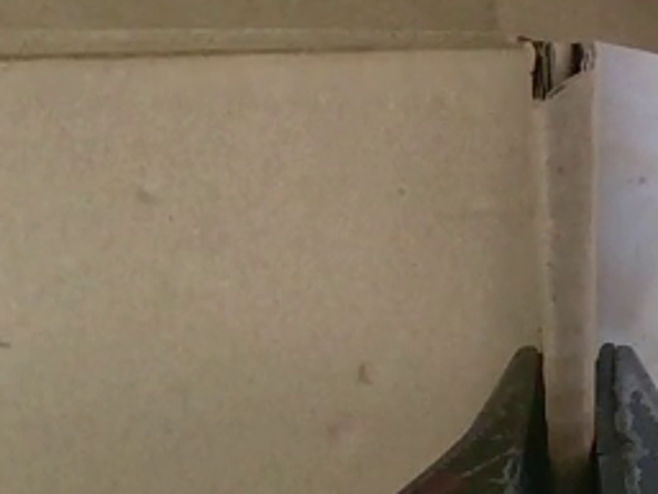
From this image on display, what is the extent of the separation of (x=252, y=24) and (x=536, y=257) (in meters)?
0.05

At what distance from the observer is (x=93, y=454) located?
17.2 centimetres

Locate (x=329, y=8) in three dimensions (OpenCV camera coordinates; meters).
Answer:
(0.001, -0.028, 0.134)

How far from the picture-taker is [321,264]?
15.7cm

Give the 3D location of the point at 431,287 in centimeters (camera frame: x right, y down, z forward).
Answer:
(1.4, 0.6, 15.4)

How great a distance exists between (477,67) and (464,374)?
4.3 centimetres

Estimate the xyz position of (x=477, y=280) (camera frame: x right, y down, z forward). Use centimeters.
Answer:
(2.1, 0.5, 15.2)

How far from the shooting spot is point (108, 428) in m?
0.17

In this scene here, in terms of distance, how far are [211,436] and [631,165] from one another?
7.1cm

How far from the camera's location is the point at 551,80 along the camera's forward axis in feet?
0.47

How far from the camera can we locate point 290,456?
6.49 inches

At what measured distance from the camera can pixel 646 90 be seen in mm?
141

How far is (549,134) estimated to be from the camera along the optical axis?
0.14 m

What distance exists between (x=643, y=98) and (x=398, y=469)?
0.208 ft

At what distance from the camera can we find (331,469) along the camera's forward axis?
16.4 cm

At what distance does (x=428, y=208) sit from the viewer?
152 millimetres

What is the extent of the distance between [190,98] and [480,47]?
40 millimetres
